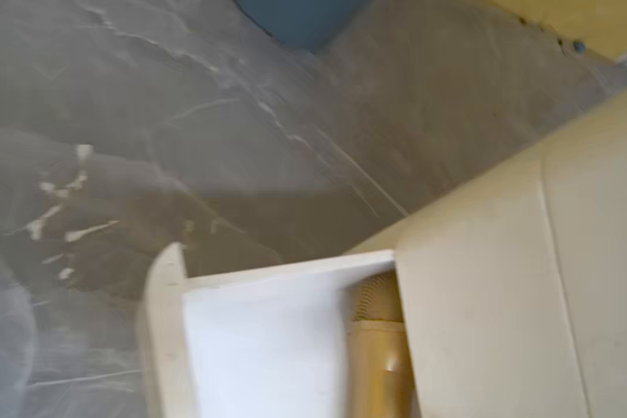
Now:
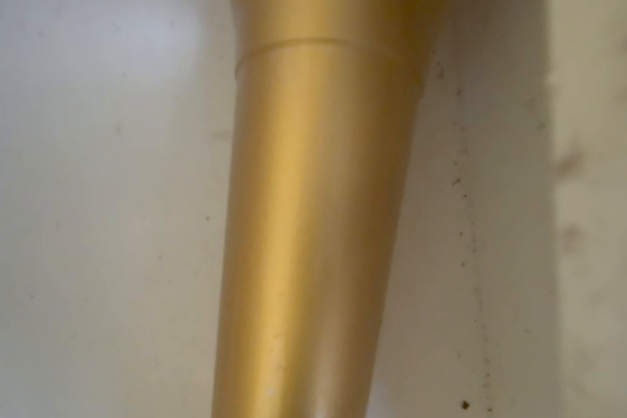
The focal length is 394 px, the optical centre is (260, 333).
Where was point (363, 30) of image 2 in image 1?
[399, 358]
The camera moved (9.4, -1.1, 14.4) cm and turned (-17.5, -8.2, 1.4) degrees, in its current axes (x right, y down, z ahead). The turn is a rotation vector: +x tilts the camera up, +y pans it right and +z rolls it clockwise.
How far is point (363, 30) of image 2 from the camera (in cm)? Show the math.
Same point in image 1: (399, 358)
Lens distortion: small, but non-square pixels can throw off triangulation
Estimated depth ≈ 6.1 cm
